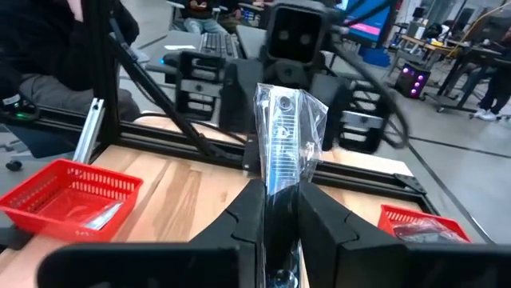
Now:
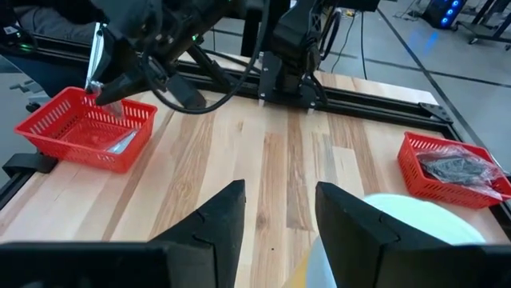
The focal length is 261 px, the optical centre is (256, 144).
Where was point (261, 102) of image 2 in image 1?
[245, 173]
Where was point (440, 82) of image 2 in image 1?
[416, 147]
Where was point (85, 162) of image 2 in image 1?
[62, 236]
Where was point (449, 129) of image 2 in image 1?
[423, 199]
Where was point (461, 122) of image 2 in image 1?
[440, 185]
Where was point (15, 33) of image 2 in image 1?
[13, 103]
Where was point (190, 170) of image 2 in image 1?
hidden
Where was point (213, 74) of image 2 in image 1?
[199, 144]
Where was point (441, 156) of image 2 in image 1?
[417, 230]
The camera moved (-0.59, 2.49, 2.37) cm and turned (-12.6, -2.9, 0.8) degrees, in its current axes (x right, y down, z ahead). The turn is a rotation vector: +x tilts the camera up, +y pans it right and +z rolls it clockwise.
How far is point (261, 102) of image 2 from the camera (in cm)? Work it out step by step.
Match in image 1: (245, 173)
Lens distortion: small
Corrected for the turn = (245, 173) rotated by (12.6, 2.9, -0.8) degrees = (258, 115)
Parallax in y = 115 − 102 = 13 px
Pixels from centre = 115 − 144 = -29 px
Depth = (focal length × move down − pixels from centre × move ahead) / parallax = (261 × 2.49 − (-29) × 2.37) / 13 = (649.89 − (-68.73)) / 13 = 718.62 / 13 = 55.3 cm
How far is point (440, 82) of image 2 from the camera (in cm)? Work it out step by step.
Match in image 1: (416, 147)
Lens distortion: small
Corrected for the turn = (416, 147) rotated by (12.6, 2.9, -0.8) degrees = (438, 85)
Parallax in y = 85 − 82 = 3 px, too small to triangulate
Depth ≈ 286.0 cm
